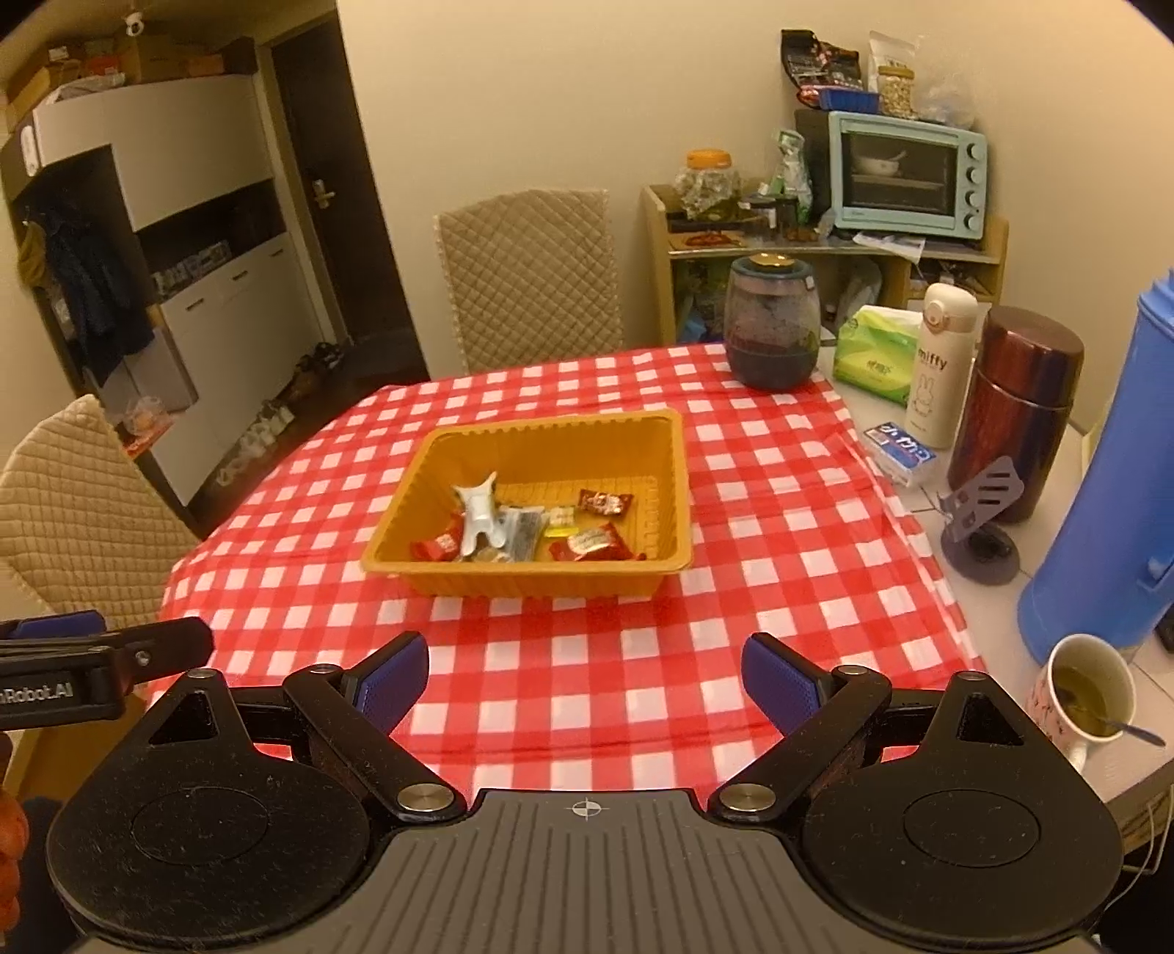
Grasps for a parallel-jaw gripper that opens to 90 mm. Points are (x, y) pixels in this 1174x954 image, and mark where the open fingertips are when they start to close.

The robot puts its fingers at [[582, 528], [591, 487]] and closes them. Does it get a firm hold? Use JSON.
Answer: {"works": true}

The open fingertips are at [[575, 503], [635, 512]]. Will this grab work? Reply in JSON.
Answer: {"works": true}

